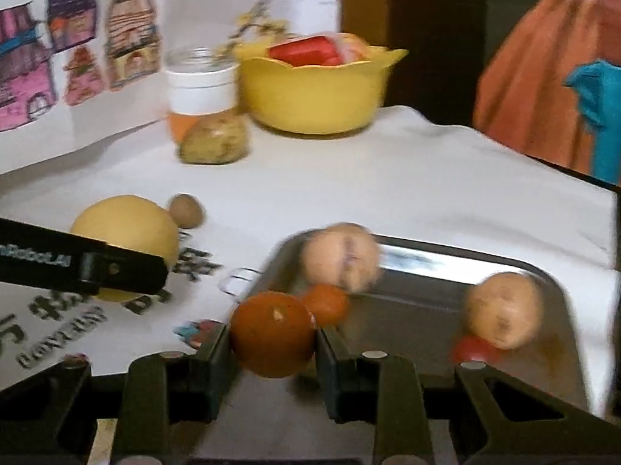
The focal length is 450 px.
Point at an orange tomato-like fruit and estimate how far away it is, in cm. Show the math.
Location: (272, 328)
Opposite edges: (272, 291), (272, 378)
Apparent size = 378 - 291 = 87 px
Physical size: about 2.7 cm
Depth = focal length * physical size / apparent size = 450 * 2.7 / 87 = 14.0 cm
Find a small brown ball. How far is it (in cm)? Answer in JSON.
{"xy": [504, 309], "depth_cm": 22.3}
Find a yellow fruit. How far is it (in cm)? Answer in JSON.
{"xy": [124, 221], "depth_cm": 20.9}
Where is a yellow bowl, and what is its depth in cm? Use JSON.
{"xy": [306, 101], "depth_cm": 48.4}
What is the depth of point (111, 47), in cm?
41.5
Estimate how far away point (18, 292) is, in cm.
28.4
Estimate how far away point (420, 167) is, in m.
0.469
